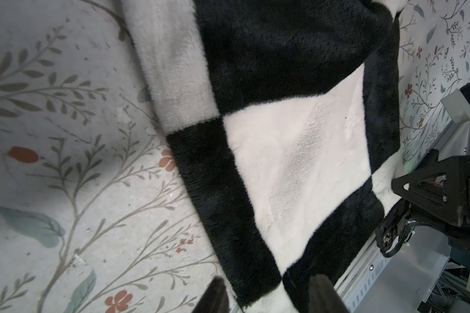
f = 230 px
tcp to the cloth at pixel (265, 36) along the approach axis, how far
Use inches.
2.7

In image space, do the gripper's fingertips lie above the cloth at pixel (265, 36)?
No.

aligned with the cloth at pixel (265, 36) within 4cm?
No.

